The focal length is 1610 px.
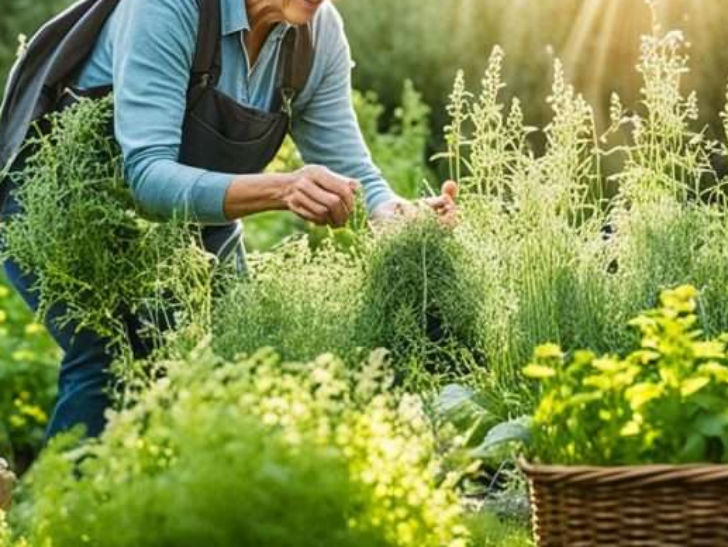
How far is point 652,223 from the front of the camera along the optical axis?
3715 mm

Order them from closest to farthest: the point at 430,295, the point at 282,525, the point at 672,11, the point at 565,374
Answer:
the point at 282,525 < the point at 565,374 < the point at 430,295 < the point at 672,11

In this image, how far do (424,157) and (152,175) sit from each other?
14.7 ft

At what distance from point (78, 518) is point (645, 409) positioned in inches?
37.1

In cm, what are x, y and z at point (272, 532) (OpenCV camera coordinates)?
(-13, 36, 223)

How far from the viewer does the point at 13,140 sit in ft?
12.6

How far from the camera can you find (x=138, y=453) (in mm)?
2436

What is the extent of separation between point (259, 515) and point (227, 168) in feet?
5.77

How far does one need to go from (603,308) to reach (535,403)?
0.99ft

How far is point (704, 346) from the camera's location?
2648 mm

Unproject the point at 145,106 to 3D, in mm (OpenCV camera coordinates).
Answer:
(-484, -370, 3551)

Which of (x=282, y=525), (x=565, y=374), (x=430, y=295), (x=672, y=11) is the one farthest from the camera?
(x=672, y=11)

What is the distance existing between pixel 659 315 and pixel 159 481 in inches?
41.6

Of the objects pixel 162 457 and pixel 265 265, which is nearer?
pixel 162 457

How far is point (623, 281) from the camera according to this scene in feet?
12.3

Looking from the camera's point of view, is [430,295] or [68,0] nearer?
[430,295]

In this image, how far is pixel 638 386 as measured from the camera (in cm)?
263

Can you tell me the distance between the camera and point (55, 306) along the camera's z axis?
3756 millimetres

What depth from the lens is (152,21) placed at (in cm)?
365

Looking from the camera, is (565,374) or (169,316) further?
(169,316)

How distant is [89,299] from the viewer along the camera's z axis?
3.60 metres

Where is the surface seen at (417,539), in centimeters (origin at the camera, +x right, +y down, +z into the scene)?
(8, 40, 246)

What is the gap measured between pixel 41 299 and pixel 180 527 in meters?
1.41
